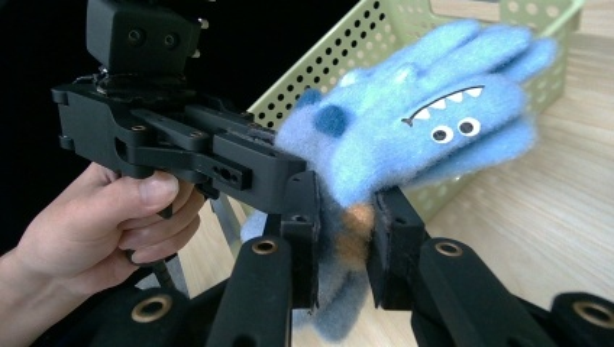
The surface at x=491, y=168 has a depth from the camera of 25.5 cm.
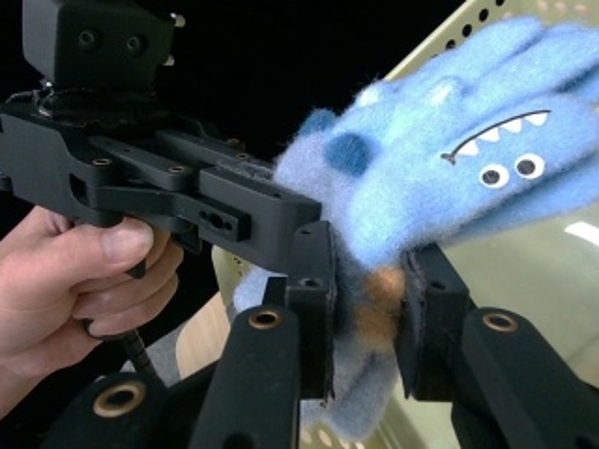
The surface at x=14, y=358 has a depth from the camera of 18.2 cm.
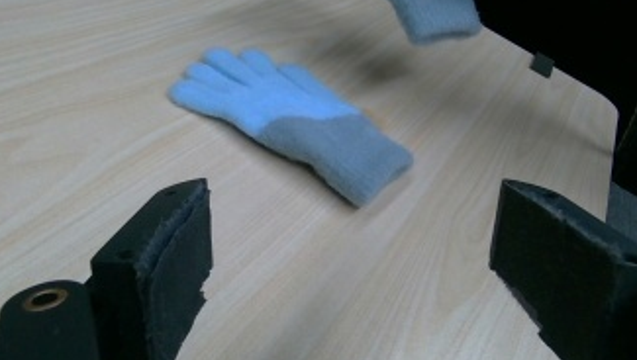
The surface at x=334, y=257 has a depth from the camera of 19.1 cm.
